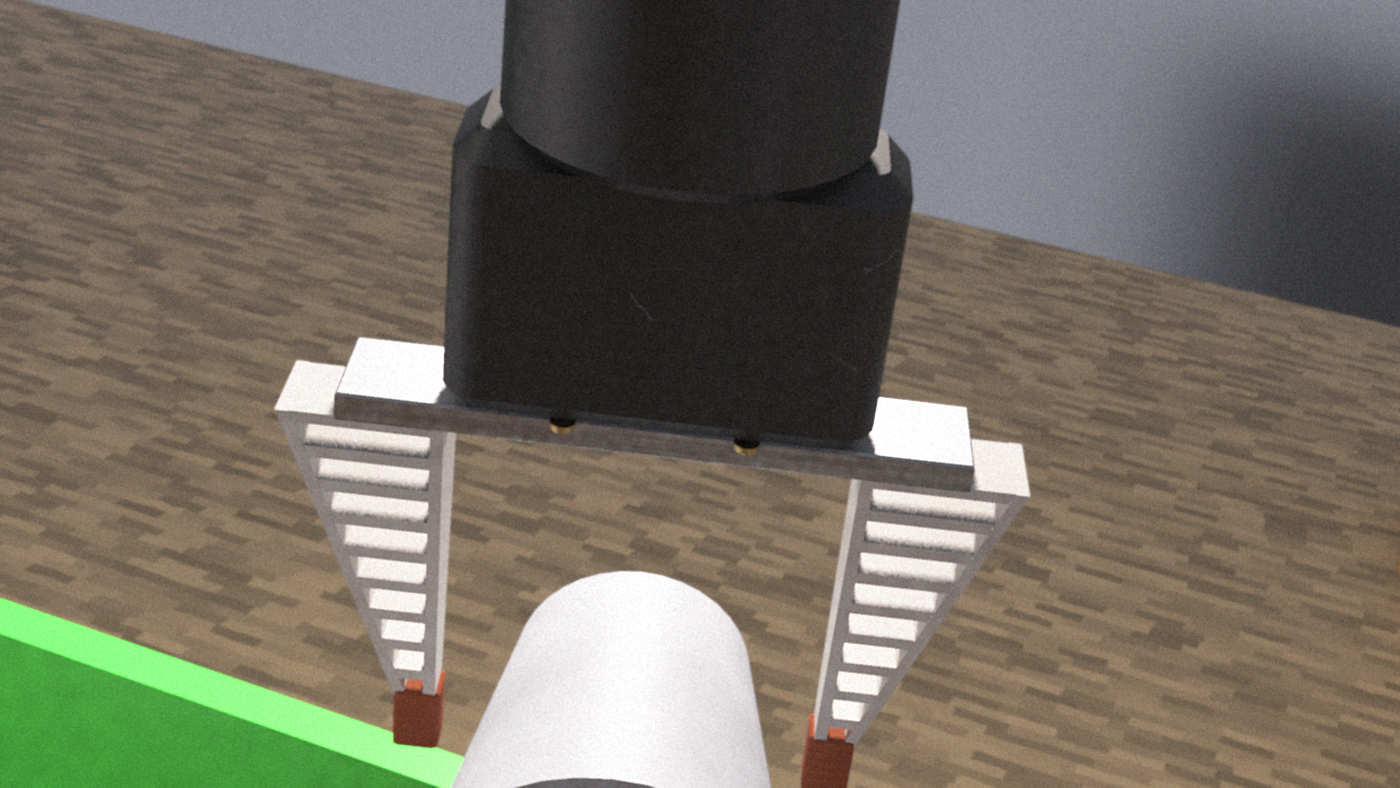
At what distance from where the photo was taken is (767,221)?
0.344m

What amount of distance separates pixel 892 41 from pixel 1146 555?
3.100 metres

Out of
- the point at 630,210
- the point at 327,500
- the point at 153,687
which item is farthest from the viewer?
the point at 153,687

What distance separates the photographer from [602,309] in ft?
1.163

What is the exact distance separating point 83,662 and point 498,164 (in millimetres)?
478

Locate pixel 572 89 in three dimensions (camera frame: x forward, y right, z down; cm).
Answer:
(32.1, -2.0, -4.8)

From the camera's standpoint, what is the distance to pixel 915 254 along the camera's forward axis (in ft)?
14.927

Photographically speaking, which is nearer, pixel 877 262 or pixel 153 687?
pixel 877 262

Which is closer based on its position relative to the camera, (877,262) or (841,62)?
(841,62)

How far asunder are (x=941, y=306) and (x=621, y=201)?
396.5cm

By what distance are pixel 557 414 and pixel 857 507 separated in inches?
2.34

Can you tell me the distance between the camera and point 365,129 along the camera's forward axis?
4.891 metres

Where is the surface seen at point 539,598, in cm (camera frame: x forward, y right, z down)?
(297.4, -23.6, 30.1)

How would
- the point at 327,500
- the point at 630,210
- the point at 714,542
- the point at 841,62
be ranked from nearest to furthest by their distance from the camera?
the point at 841,62, the point at 630,210, the point at 327,500, the point at 714,542

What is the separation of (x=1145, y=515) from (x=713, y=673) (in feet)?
10.324

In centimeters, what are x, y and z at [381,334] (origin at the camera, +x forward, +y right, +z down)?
(378.2, -59.6, -11.1)

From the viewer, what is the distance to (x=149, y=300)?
3.795 meters

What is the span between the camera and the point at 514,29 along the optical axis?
0.331 meters

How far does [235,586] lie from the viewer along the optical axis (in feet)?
9.519

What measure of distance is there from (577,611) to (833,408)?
0.334 feet

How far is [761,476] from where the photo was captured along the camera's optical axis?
3.431 meters

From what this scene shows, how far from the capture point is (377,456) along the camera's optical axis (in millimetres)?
380

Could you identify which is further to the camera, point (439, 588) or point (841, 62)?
point (439, 588)
